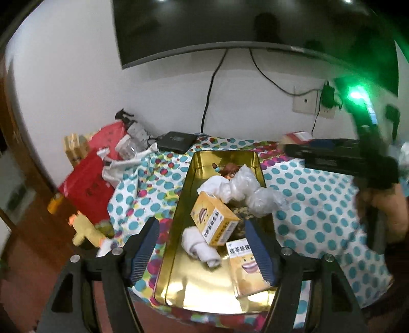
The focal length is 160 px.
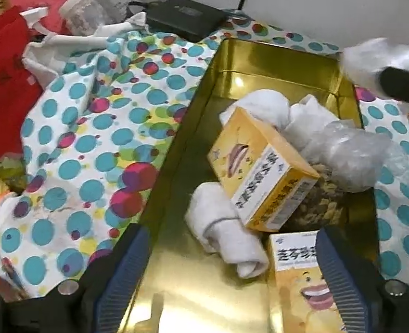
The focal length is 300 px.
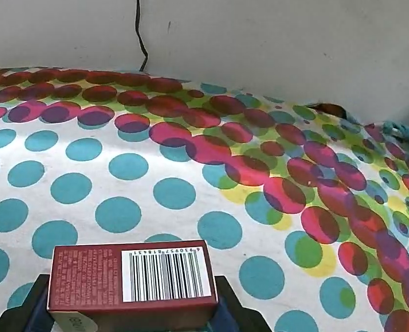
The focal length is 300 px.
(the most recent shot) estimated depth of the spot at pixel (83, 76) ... 26.7 centimetres
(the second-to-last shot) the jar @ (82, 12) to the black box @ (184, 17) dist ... 16.3 centimetres
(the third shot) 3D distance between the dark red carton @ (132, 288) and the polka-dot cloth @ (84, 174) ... 9.7 centimetres
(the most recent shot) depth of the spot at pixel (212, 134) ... 22.3 centimetres
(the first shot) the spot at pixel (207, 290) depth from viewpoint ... 19.1 centimetres
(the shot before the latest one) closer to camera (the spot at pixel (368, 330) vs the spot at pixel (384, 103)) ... the spot at pixel (368, 330)
